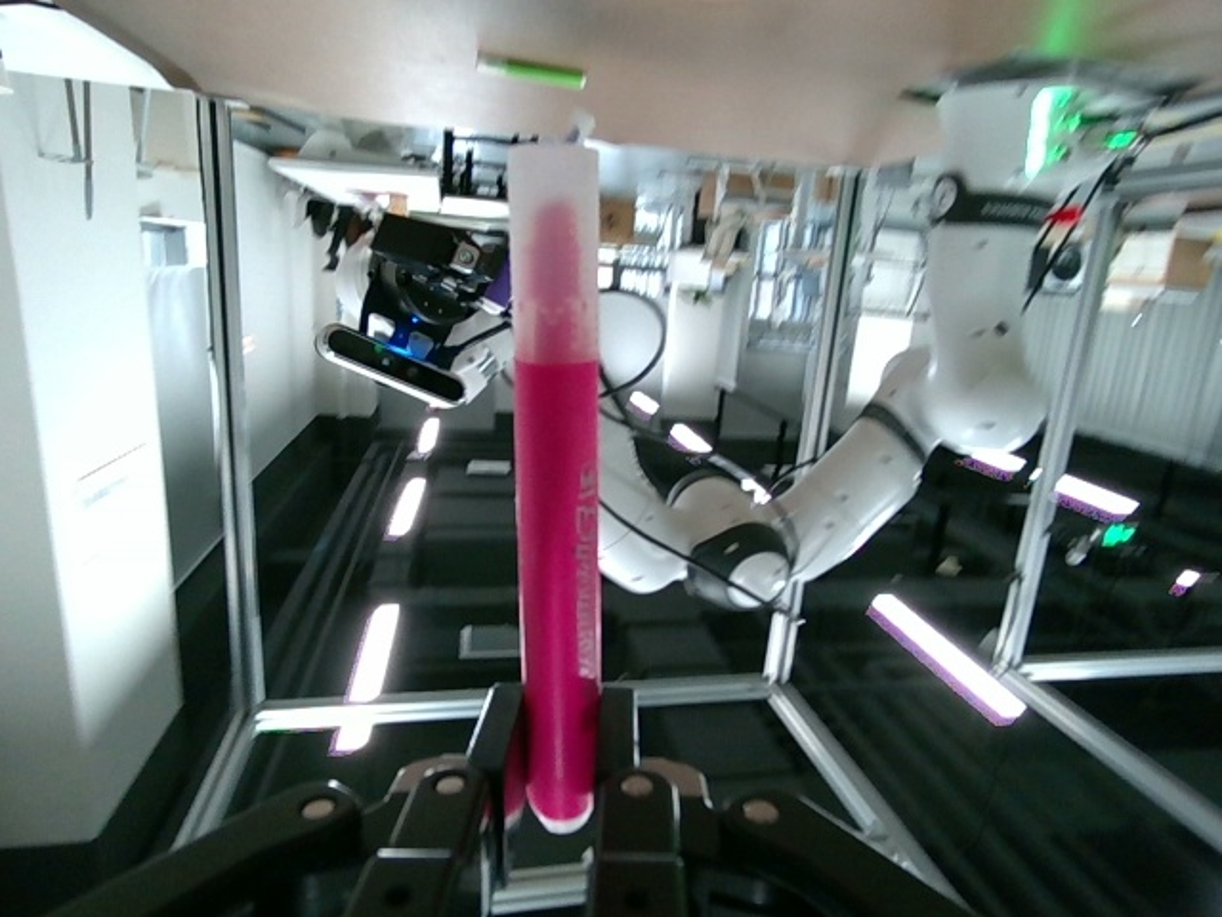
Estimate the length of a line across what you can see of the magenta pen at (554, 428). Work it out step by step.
True size ≈ 12.9 cm
Edge pixels: (553, 830), (555, 146)
Size in pixels = √((555 - 553)² + (830 - 146)²) = 684 px
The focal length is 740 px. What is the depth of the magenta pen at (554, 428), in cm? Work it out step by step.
Distance = focal length · true size / size in pixels = 740 · 12.9 / 684 = 14.0 cm
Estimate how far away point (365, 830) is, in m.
0.113
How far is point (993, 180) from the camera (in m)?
0.793
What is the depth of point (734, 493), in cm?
80.3
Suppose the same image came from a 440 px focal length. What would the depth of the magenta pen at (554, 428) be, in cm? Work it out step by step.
Distance = focal length · true size / size in pixels = 440 · 12.9 / 684 = 8.3 cm
